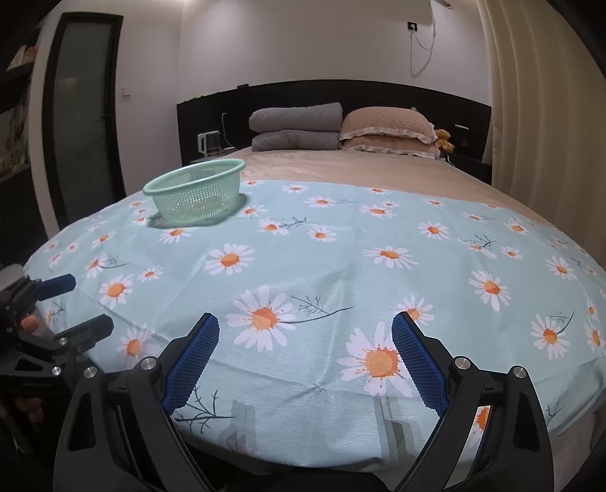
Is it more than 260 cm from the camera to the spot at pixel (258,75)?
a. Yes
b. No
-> b.
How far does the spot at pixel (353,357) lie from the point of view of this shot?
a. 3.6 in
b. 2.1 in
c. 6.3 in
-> c.
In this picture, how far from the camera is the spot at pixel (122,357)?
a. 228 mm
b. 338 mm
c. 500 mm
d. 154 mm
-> d.
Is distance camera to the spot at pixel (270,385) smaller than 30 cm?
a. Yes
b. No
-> a.
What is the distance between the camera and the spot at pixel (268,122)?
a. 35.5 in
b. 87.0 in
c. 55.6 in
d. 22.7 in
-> c.
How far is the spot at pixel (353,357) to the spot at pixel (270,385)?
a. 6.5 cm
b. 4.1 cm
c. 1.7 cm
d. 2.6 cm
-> a.
